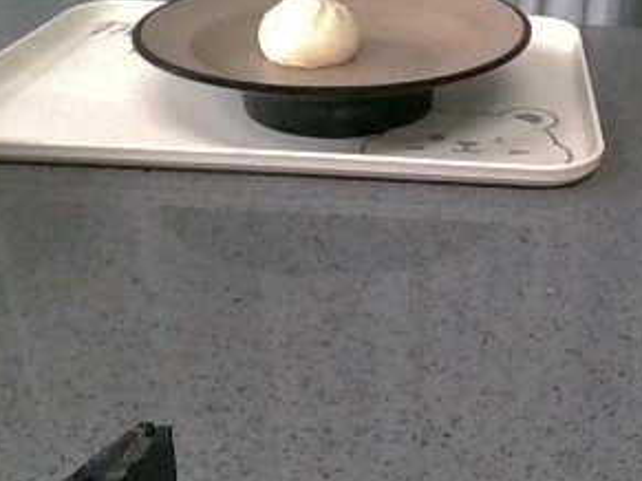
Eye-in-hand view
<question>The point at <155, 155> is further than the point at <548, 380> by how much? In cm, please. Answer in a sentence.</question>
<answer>Measured from the camera, the point at <155, 155> sits behind the point at <548, 380> by 16.4 cm.</answer>
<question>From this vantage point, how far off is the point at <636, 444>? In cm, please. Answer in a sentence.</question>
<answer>The estimated depth of the point at <636, 444> from the camera is 27.1 cm.</answer>
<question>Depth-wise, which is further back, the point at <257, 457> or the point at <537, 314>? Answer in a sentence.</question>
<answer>In terms of distance to the camera, between the point at <257, 457> and the point at <537, 314> the larger belongs to the point at <537, 314>.</answer>
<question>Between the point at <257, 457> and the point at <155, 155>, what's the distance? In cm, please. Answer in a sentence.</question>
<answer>A straight line from the point at <257, 457> to the point at <155, 155> would be 22.8 cm long.</answer>
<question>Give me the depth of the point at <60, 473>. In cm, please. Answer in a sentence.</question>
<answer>The distance between the lens and the point at <60, 473> is 28.3 cm.</answer>
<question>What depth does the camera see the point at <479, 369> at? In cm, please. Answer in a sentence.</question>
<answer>In this image, the depth of the point at <479, 369> is roughly 31.1 cm.</answer>
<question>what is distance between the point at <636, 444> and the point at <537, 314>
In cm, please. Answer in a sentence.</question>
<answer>The estimated distance from the point at <537, 314> to the point at <636, 444> is 8.0 cm.</answer>
